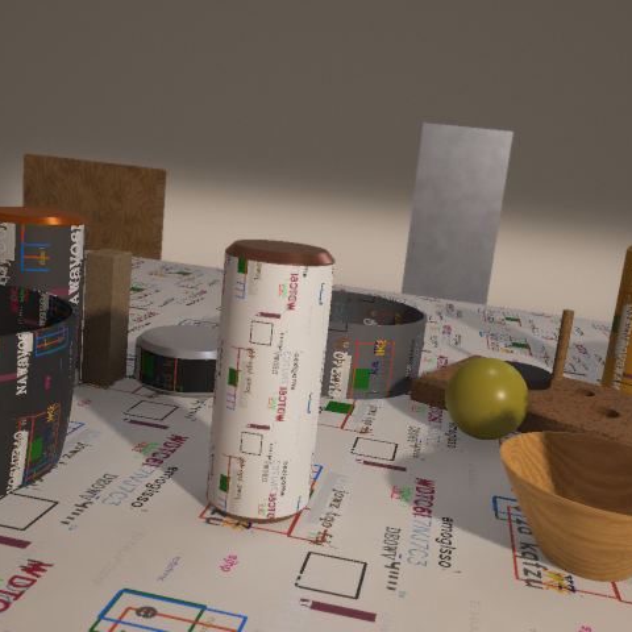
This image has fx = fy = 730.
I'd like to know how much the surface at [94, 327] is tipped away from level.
90 degrees
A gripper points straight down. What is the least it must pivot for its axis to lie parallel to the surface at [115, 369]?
0 degrees
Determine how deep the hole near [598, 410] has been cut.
0.6 cm
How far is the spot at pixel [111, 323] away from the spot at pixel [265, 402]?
22.1 cm
